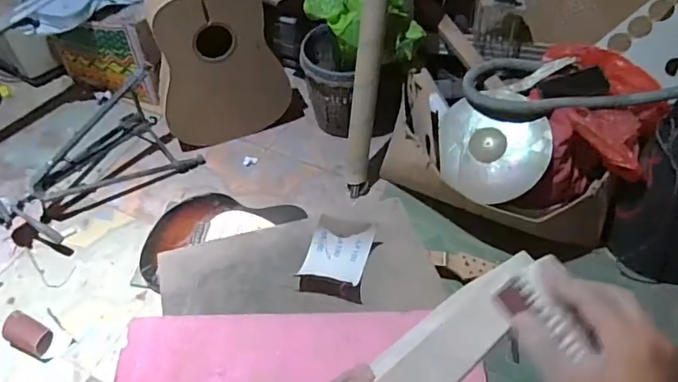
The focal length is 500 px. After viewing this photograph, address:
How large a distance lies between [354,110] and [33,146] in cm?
104.0

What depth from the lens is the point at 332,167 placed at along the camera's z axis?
1500mm

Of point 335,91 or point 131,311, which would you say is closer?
point 131,311

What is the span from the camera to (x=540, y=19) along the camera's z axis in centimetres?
152.4

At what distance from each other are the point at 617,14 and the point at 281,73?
985 millimetres

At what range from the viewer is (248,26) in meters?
1.340

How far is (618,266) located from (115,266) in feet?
4.317

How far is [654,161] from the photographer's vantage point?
3.772 ft

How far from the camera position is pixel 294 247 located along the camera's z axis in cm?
85.4

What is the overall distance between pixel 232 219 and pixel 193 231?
0.345 ft

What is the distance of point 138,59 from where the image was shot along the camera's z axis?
153.6 centimetres

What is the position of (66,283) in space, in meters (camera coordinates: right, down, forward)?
(-0.697, 0.237, 1.261)

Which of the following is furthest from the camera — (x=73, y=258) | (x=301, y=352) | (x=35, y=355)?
(x=73, y=258)

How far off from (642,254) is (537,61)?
0.556 metres

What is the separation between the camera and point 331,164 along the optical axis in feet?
4.955

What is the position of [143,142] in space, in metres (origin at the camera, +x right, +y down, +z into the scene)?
(-0.608, -0.151, 1.543)

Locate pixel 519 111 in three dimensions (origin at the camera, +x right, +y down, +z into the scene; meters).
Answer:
(0.443, -0.194, 1.236)

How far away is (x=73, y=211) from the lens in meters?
1.402

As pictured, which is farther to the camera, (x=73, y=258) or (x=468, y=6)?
(x=468, y=6)

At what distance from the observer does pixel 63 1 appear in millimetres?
1432

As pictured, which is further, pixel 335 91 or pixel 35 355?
pixel 335 91

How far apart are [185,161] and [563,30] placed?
120.4 centimetres

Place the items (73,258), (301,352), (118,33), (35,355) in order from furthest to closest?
1. (118,33)
2. (73,258)
3. (35,355)
4. (301,352)
